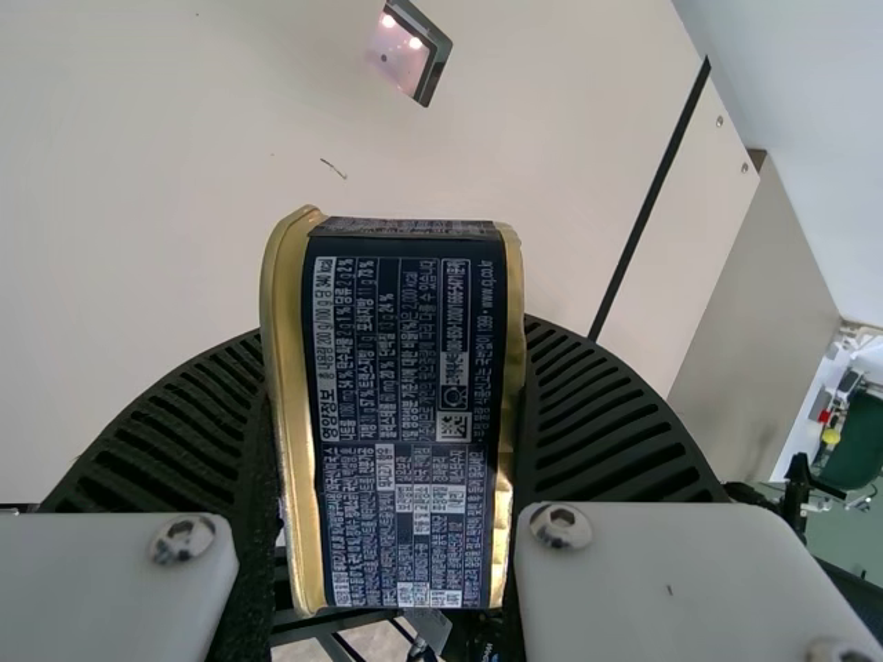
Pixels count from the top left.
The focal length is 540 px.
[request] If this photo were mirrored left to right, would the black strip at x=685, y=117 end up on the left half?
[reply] Yes.
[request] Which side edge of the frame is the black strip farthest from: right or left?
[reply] Left.
